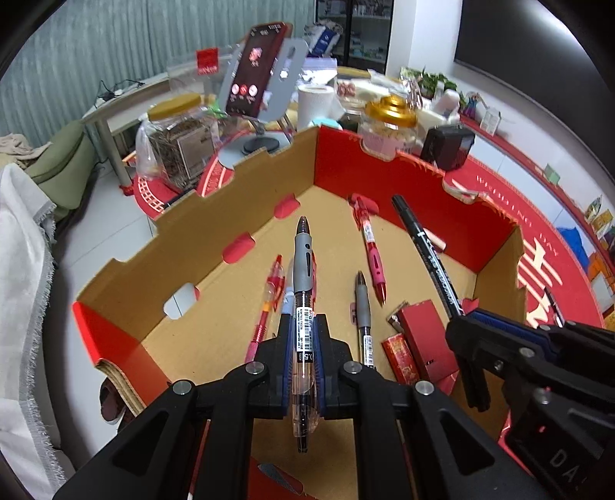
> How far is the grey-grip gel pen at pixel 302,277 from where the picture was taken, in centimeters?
About 13.4 centimeters.
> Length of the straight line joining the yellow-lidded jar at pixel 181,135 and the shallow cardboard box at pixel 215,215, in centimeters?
About 27.2 centimeters.
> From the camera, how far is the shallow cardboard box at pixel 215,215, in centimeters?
About 19.1 centimeters.
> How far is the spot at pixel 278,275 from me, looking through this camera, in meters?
About 0.212 meters.
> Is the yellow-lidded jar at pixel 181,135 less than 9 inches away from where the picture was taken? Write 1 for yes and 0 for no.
0
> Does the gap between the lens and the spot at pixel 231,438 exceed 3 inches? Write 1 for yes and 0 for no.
0
